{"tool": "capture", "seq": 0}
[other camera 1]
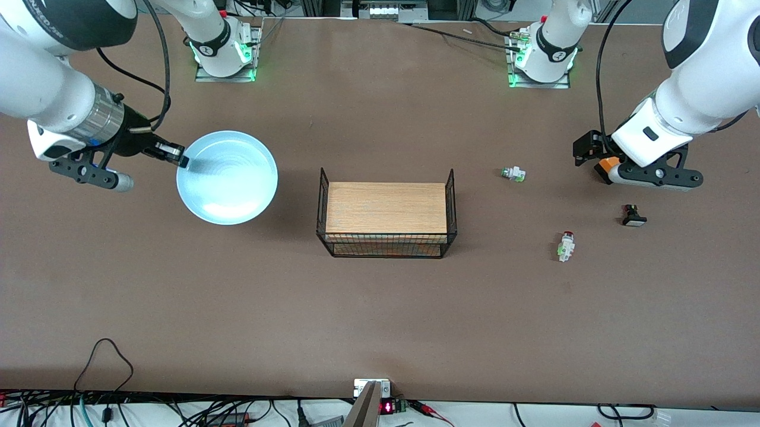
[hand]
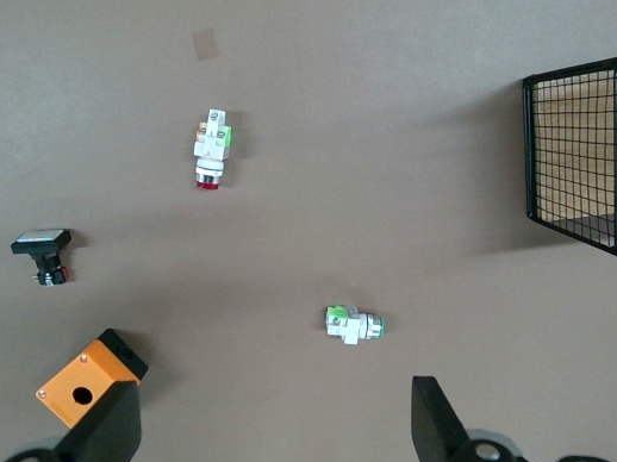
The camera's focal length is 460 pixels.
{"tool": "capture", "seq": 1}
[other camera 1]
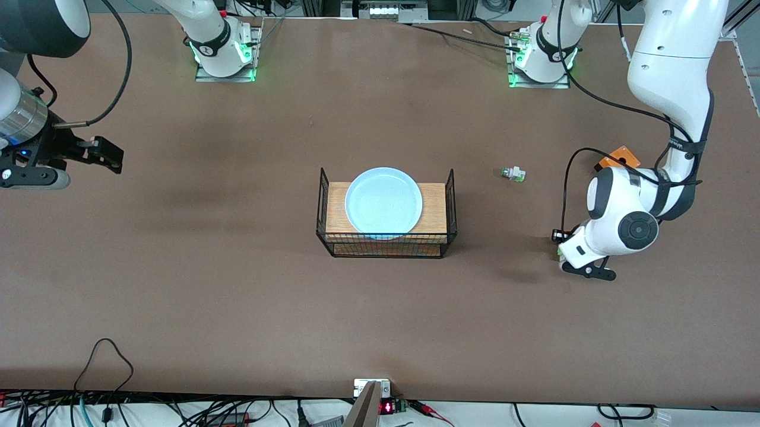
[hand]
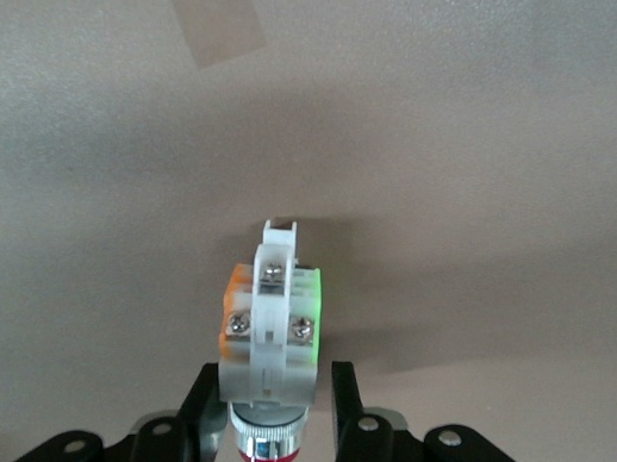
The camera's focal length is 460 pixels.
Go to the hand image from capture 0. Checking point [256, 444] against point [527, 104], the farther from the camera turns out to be point [256, 444].
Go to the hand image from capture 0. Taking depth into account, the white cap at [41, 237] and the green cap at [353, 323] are 355 mm apart.
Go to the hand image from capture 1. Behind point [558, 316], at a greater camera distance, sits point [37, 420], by 27 mm.
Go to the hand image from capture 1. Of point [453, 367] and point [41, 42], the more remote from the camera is point [453, 367].
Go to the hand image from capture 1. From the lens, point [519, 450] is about 192 mm away.
